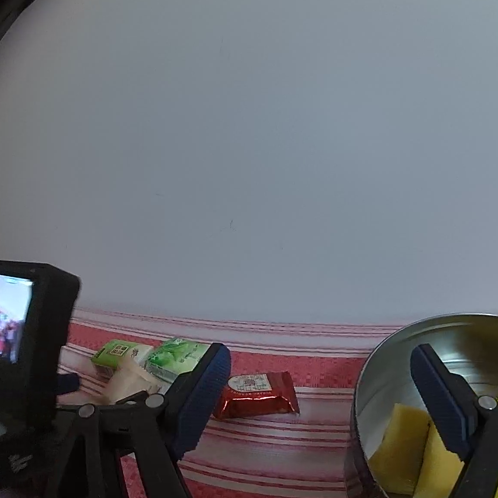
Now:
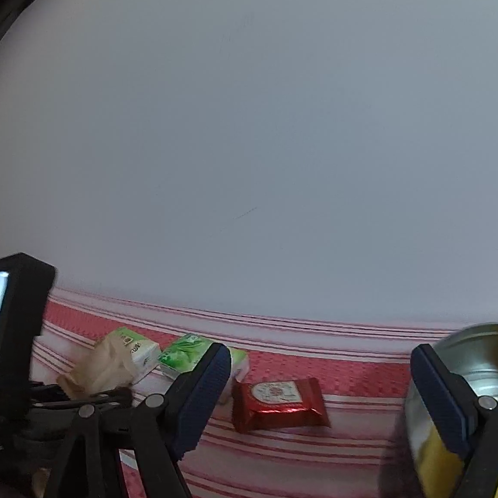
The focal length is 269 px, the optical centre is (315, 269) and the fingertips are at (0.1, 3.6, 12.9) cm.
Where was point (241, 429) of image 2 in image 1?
[218, 417]
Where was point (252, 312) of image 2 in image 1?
[233, 318]
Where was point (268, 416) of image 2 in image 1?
[241, 403]
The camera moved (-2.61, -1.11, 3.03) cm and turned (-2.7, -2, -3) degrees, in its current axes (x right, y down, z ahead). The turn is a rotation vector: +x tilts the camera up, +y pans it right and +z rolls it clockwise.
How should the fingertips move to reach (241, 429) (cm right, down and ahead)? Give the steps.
Same point in image 1: (218, 417)
Lens distortion: large, but it has little effect on this depth
Corrected for the turn = (218, 417) rotated by (2.7, 2, 3) degrees = (224, 394)
Shift in y = 394 - 429 = -35 px
Pixels from centre = 394 - 269 = 125 px
Depth = (focal length * move down - pixels from centre * move ahead) / shift = (269 * (-1.11) - 125 * 3.03) / (-35) = (-298.59 - 378.75) / (-35) = -677.34 / (-35) = 19.4 cm
Right of the camera ≈ -6.4 cm
Down from the camera ≈ 13.7 cm
From the fingertips = (right, down, depth) - fingertips = (-6.4, 13.7, 19.4) - (0.1, 3.6, 12.9) = (-6.5, 10.1, 6.5) cm
Would the fingertips close on that exact spot? no
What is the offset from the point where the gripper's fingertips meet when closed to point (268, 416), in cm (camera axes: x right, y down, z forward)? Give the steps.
Same point in image 1: (241, 403)
Lens distortion: large, but it has little effect on this depth
Corrected for the turn = (241, 403) rotated by (2.7, 2, 3) degrees = (246, 383)
Shift in y = 383 - 416 = -33 px
Pixels from centre = 383 - 269 = 114 px
Depth = (focal length * move down - pixels from centre * move ahead) / shift = (269 * (-1.11) - 114 * 3.03) / (-33) = (-298.59 - 345.42) / (-33) = -644.01 / (-33) = 19.5 cm
Right of the camera ≈ -3.9 cm
Down from the camera ≈ 12.1 cm
From the fingertips = (right, down, depth) - fingertips = (-3.9, 12.1, 19.5) - (0.1, 3.6, 12.9) = (-4.0, 8.5, 6.6) cm
Would the fingertips close on that exact spot? no
